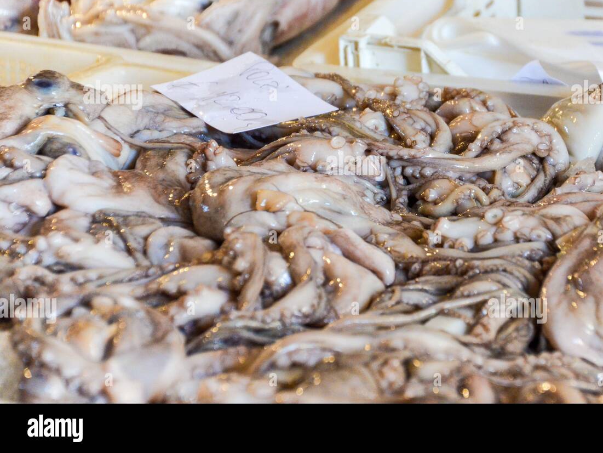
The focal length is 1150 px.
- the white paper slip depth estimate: 69 centimeters
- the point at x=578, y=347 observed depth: 49 centimeters
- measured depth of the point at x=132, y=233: 55 centimeters
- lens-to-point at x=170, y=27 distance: 91 centimeters
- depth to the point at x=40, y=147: 59 centimeters
